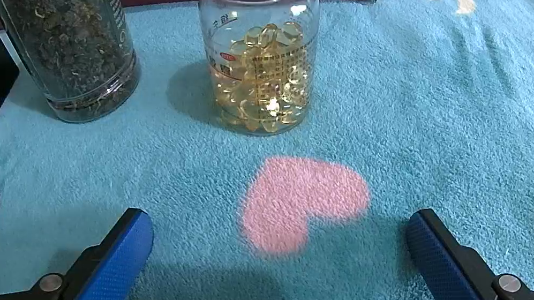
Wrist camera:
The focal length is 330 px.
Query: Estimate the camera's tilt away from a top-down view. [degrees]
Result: 36
